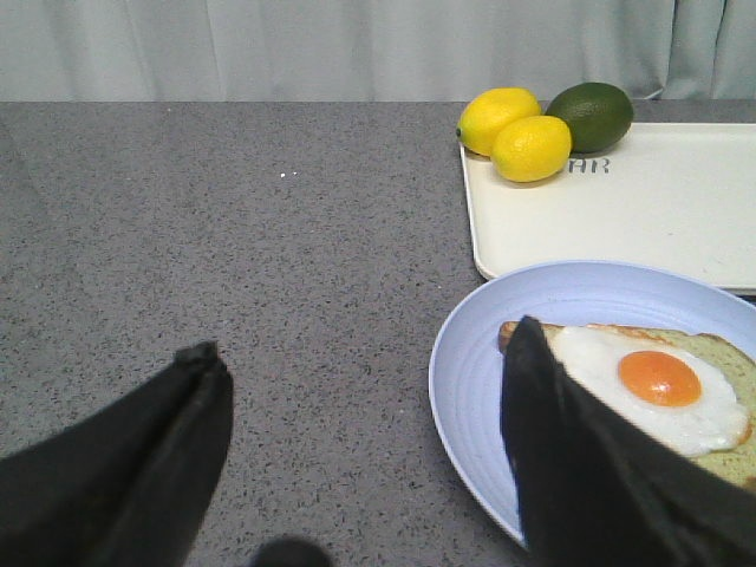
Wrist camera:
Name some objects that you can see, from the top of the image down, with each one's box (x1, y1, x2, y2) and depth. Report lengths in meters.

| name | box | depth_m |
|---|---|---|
| yellow lemon | [456, 87, 541, 156] | 0.549 |
| yellow lemon | [490, 116, 572, 182] | 0.507 |
| white cutting board | [461, 123, 756, 294] | 0.514 |
| light blue plate | [429, 261, 756, 543] | 0.356 |
| fried egg | [549, 326, 749, 457] | 0.299 |

